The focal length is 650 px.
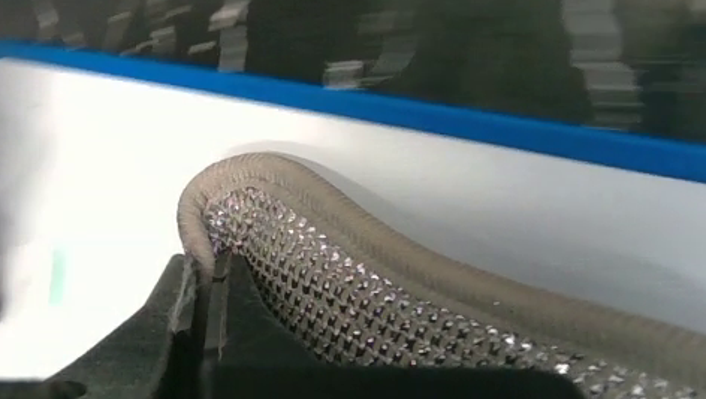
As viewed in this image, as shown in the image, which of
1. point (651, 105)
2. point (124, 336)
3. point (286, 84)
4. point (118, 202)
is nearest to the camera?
point (124, 336)

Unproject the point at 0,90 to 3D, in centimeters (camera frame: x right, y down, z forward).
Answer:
(-11.1, -3.5, 19.0)

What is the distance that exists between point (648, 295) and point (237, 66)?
0.10 m

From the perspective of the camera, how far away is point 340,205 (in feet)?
0.45

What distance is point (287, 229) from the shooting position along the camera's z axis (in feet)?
0.44

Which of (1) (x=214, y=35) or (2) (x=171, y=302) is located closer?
(2) (x=171, y=302)

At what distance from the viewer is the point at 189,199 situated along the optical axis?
0.480 feet

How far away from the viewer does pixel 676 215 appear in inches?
4.47

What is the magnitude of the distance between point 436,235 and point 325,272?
23 mm

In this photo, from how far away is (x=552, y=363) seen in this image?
0.12 m

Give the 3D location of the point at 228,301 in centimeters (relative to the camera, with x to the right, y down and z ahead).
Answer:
(-2.1, 1.7, 10.7)

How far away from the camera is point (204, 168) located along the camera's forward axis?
0.514ft

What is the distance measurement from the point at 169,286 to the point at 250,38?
0.206 feet

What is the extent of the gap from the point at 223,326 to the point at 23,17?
14.0 centimetres

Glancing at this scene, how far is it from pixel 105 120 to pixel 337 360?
0.306 ft

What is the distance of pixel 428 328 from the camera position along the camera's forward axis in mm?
122

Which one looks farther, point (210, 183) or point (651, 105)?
point (210, 183)

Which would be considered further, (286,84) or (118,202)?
(118,202)

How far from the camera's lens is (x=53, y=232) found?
7.39 inches

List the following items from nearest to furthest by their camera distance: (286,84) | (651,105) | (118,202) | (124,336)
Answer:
(124,336), (651,105), (286,84), (118,202)

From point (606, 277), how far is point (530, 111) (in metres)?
0.03

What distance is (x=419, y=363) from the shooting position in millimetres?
121

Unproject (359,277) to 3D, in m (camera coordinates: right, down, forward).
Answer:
(0.001, 0.015, 0.128)
